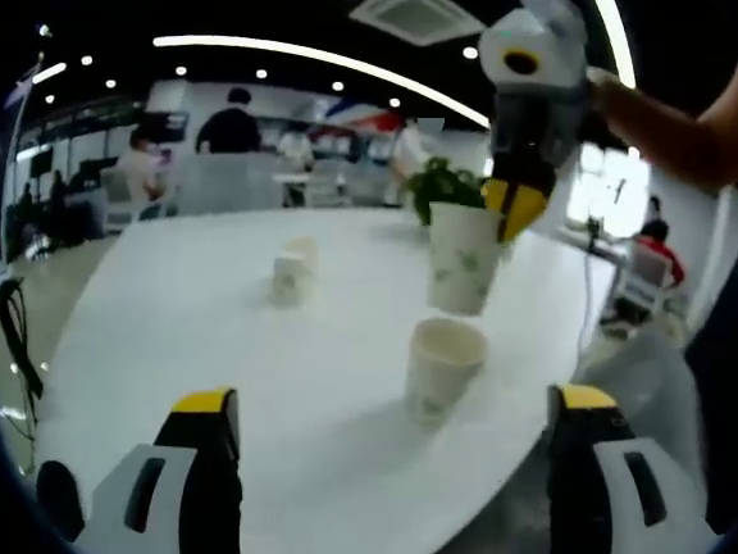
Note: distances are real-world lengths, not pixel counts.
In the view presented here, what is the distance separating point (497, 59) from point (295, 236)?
0.742 m

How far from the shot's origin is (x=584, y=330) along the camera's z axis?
18.36 inches

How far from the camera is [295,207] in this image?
286.9 centimetres

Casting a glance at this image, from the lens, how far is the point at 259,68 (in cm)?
367.2

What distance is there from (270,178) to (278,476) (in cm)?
117.2

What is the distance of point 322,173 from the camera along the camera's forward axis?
2.851 m

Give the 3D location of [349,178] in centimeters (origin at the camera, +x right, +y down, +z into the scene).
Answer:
(-24.2, -115.1, 307.3)

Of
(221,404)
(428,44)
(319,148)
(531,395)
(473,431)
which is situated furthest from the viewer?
(319,148)

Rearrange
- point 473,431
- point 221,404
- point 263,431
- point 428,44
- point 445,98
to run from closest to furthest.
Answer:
point 221,404 → point 263,431 → point 473,431 → point 428,44 → point 445,98

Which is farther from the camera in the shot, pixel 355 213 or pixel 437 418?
pixel 355 213

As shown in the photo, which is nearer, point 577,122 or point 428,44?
point 577,122

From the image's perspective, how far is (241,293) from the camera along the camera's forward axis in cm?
45.3

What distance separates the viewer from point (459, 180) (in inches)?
31.28

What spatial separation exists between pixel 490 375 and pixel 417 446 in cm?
16.4

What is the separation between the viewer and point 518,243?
1.250 metres

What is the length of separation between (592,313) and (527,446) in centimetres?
55.9

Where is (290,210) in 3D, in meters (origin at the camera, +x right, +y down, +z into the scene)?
(-0.351, -0.290, 1.154)

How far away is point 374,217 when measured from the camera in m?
1.243

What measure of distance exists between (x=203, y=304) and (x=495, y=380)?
1.523 ft

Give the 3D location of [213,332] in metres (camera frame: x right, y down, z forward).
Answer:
(-0.222, 0.079, 0.338)

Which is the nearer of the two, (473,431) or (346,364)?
(473,431)

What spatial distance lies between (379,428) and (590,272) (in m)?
1.276

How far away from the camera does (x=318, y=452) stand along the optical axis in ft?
0.685
